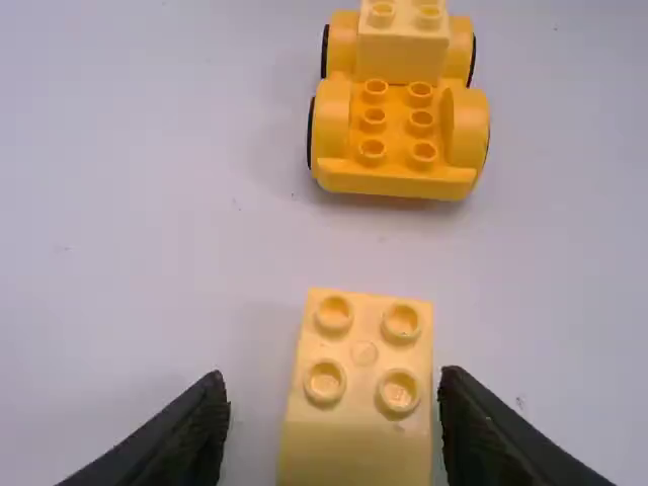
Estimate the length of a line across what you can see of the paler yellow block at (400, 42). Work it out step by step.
Actual size ≈ 3.3 cm
Edge pixels: (356, 42), (451, 42)
Size in the image = 451 - 356 = 95 px
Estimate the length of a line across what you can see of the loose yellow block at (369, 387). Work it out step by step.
Actual size ≈ 3.1 cm
Edge pixels: (290, 387), (432, 387)
Size in the image = 432 - 290 = 142 px
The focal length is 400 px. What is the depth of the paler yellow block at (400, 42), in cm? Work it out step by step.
Depth = focal length × actual size / size in the image = 400 × 3.3 / 95 = 13.9 cm
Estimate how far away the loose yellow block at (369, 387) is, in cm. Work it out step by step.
Depth = focal length × actual size / size in the image = 400 × 3.1 / 142 = 8.7 cm
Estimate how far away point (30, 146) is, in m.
0.160
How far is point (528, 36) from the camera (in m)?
0.208
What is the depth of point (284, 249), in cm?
13.4
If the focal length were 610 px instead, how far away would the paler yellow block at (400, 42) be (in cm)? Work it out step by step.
Depth = focal length × actual size / size in the image = 610 × 3.3 / 95 = 21.2 cm
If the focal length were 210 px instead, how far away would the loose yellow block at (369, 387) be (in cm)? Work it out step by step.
Depth = focal length × actual size / size in the image = 210 × 3.1 / 142 = 4.6 cm
